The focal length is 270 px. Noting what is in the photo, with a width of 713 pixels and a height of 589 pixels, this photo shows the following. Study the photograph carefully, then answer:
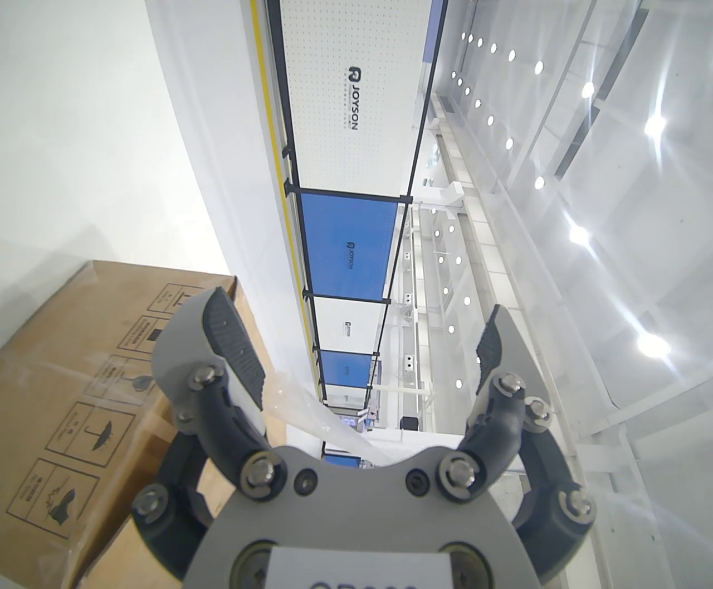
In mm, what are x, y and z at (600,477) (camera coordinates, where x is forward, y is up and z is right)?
(5035, -3797, 4900)

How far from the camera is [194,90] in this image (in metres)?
1.138

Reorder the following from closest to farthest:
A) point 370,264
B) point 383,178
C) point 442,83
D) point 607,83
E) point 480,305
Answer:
1. point 383,178
2. point 370,264
3. point 607,83
4. point 480,305
5. point 442,83

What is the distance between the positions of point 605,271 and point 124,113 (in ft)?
26.386

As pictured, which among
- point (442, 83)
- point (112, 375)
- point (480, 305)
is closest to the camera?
point (112, 375)

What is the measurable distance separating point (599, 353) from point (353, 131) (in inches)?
283.46

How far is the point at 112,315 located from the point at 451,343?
361.05 inches

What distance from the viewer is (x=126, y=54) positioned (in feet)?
0.853

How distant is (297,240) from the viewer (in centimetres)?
285.4

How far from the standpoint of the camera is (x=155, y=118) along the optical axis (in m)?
0.316

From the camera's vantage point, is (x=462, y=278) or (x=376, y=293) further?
(x=462, y=278)

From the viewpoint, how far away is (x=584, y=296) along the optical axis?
6368 millimetres

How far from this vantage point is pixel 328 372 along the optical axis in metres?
5.033

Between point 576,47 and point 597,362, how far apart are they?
7.476m

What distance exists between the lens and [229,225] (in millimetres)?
1587

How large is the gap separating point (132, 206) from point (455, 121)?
41.291 feet

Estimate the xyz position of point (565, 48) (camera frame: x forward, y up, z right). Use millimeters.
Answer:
(5885, 6093, 4967)

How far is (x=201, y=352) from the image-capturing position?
0.075 metres

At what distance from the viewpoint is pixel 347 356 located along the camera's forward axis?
177.61 inches

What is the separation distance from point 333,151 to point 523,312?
305.09 inches

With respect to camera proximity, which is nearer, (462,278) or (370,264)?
(370,264)

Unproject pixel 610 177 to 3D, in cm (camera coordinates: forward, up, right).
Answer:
(567.4, 268.2, 563.1)
